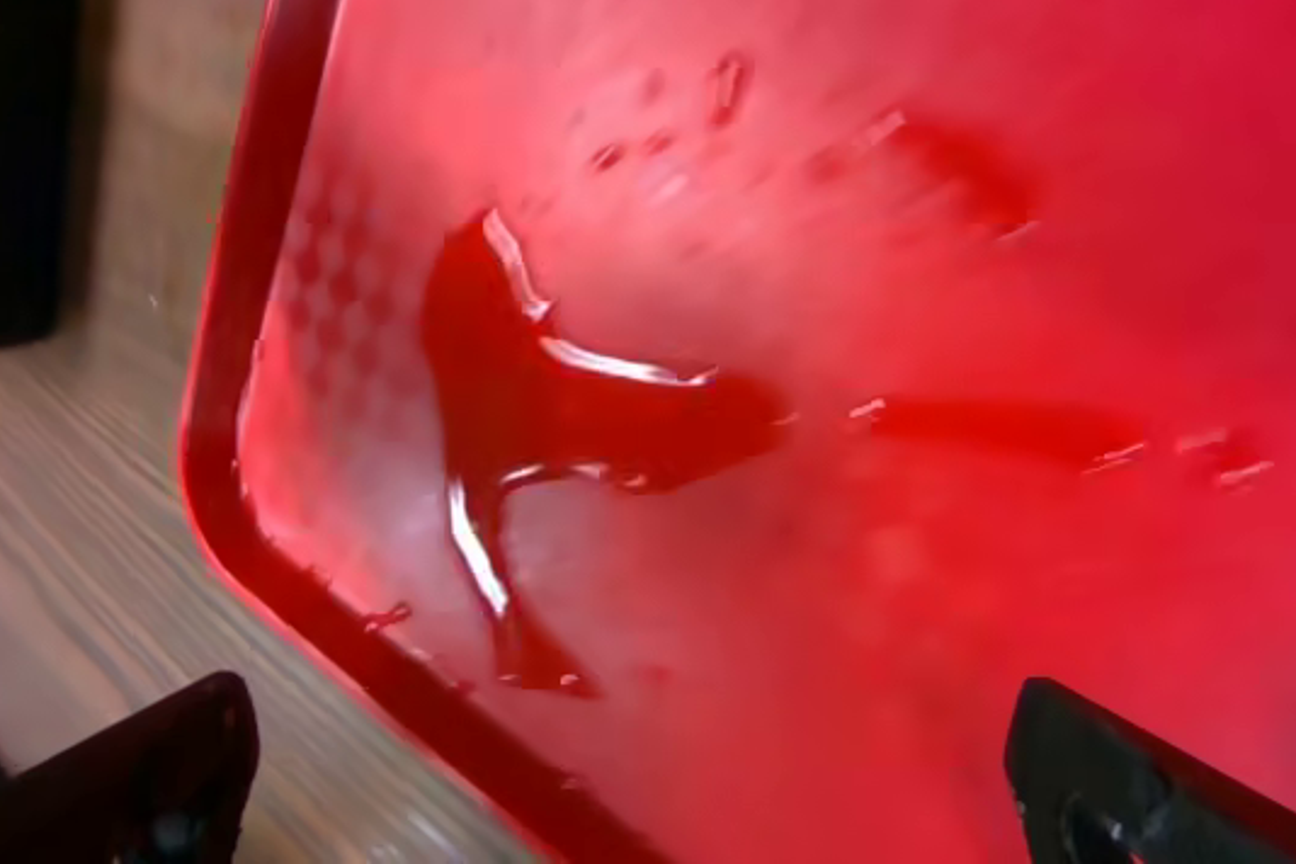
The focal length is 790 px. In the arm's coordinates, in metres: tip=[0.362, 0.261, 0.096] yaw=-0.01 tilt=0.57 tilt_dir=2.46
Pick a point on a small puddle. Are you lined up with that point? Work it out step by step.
Small puddle: pixel (566, 406)
Where the gripper would land: (828, 537)
Offset right in the picture ≈ -0.073 m
Offset up in the picture ≈ 0.029 m
Picture right, in the arm's axes = (cos(yaw), sin(yaw)) = (cos(-0.01), sin(-0.01)) = (1.000, -0.010)
Picture up, in the arm's axes = (-sin(yaw), cos(yaw)) = (0.010, 1.000)
Move = offset right * picture right + offset up * picture up = -0.073 * (1.000, -0.010) + 0.029 * (0.010, 1.000) = (-0.073, 0.030) m
Goal = tip + move = (0.362, 0.261) + (-0.073, 0.030) = (0.289, 0.291) m
Distance to move = sqrt((-0.073)^2 + 0.030^2) = 0.079 m
Lined up (within 0.02 m)? 0.079 >= 0.02, so no
